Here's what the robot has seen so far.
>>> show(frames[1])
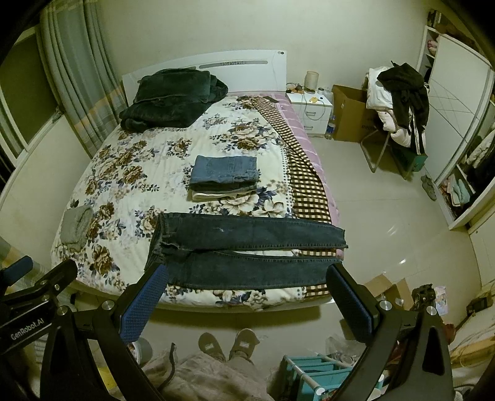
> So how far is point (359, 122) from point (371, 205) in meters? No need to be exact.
1.0 m.
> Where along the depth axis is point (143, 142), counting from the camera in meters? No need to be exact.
1.2 m.
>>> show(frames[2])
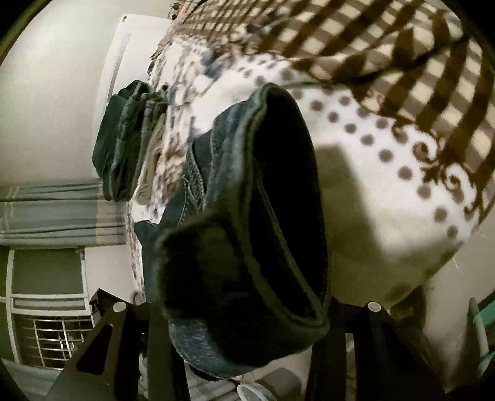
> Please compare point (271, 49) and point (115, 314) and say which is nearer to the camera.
Point (115, 314).
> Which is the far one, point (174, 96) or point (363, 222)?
Point (174, 96).
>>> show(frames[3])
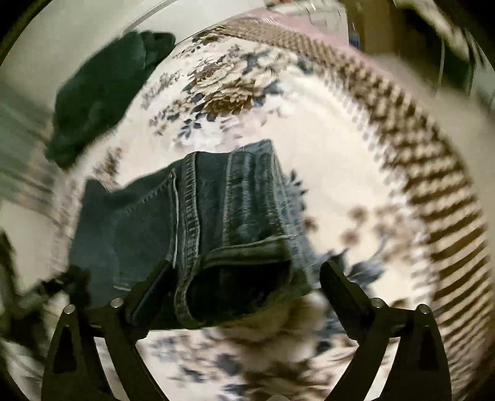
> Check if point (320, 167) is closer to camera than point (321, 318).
No.
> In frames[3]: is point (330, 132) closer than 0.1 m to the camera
No.
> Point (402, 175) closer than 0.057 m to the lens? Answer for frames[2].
No.
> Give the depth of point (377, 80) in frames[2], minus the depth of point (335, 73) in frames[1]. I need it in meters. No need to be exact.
-1.4 m.
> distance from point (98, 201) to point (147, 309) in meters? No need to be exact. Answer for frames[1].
1.2 m.
